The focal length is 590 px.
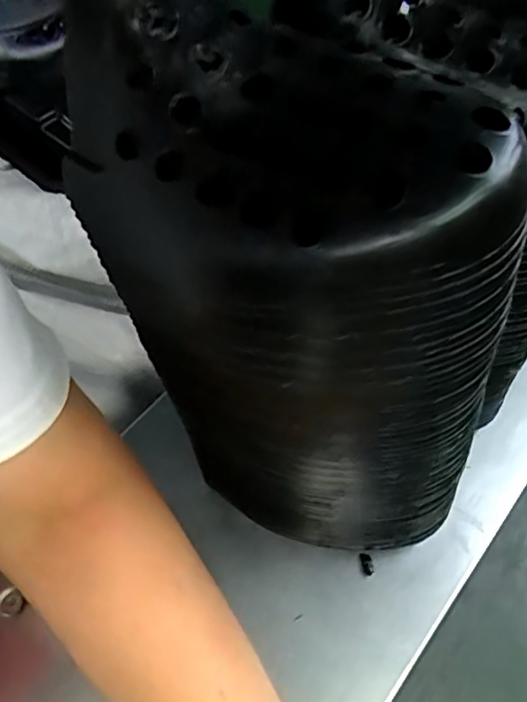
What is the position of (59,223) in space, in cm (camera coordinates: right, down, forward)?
(-17.3, -10.8, 52.4)

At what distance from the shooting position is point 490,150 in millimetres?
153

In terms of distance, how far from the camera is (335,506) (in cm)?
30.1

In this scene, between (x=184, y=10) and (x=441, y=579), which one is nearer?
(x=184, y=10)

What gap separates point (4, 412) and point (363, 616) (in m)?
0.234

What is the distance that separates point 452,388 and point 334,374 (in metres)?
0.046

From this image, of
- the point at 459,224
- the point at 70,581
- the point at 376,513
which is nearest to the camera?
the point at 459,224

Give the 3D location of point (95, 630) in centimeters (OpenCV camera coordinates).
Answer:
(-6.9, 11.6, 24.1)

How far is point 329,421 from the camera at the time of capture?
23.0 centimetres

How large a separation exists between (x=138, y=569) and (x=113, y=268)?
0.402ft

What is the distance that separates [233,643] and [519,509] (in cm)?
23.5

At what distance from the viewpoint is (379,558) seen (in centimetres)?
35.1

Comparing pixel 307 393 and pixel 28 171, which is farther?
pixel 28 171

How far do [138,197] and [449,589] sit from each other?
283mm

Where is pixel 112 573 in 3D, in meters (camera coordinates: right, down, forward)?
(-0.062, 0.093, 0.243)

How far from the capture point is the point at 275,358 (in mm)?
205

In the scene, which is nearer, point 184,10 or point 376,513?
point 184,10

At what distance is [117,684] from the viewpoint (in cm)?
23.3

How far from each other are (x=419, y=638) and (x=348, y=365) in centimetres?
21.6

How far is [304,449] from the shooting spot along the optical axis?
256mm

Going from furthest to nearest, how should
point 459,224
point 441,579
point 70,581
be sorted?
point 441,579 > point 70,581 > point 459,224

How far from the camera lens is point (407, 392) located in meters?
0.208

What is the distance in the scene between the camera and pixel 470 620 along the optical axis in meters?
0.347
